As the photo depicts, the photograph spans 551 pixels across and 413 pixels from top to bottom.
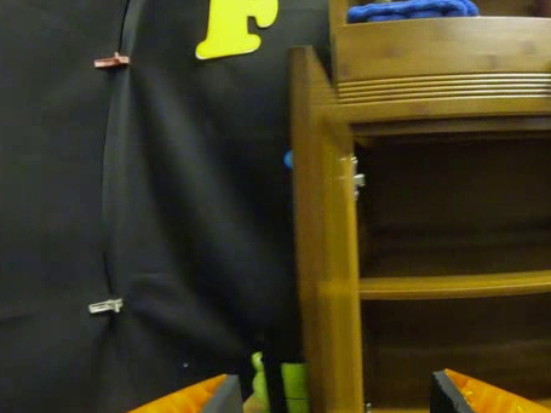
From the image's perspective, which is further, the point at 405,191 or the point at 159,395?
the point at 159,395

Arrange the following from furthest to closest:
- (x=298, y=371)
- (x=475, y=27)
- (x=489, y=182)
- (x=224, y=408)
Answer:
(x=489, y=182)
(x=298, y=371)
(x=475, y=27)
(x=224, y=408)

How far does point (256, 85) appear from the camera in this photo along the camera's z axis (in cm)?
93.1

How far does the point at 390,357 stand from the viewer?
769mm

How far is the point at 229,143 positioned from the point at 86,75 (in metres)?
0.439

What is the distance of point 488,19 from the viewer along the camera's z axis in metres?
0.384

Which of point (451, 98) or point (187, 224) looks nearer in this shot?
point (451, 98)

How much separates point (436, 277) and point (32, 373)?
0.842 m

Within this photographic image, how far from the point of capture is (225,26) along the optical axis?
947 millimetres

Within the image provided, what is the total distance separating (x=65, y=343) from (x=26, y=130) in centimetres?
55.2

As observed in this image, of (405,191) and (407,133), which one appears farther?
(405,191)

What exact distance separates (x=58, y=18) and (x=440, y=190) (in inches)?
39.56

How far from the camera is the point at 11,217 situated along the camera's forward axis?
67.0cm

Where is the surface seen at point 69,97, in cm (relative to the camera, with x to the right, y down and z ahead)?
(-51.3, -29.3, 82.1)

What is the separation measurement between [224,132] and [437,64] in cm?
63.4

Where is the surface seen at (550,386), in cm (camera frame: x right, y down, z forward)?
(48.4, 38.5, 50.2)

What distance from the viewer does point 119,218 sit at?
38.35 inches

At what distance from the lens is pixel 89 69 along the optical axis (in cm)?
87.3

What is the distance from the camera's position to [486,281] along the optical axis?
1.376 feet

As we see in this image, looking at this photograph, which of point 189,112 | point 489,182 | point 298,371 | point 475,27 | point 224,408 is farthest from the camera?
point 189,112

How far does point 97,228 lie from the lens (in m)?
0.932

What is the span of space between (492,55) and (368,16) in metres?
0.195

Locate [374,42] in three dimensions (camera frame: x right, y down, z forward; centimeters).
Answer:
(11.9, -23.4, 43.5)
